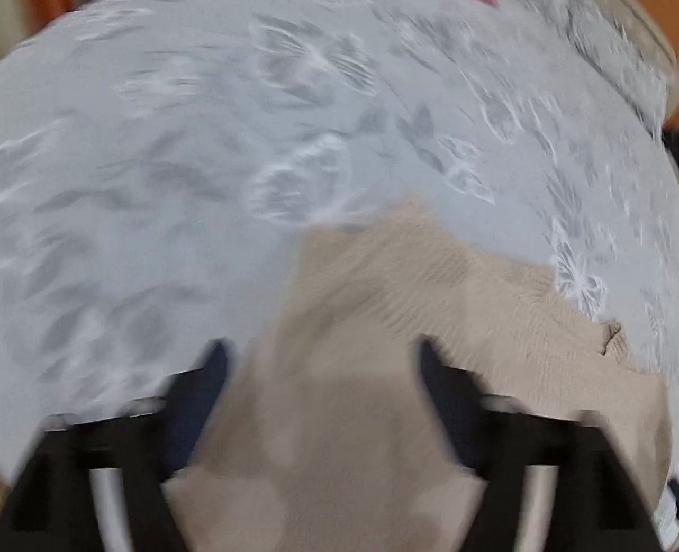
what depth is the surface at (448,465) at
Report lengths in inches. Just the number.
6.7
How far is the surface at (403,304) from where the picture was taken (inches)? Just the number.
7.7
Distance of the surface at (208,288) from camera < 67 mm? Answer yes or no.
no
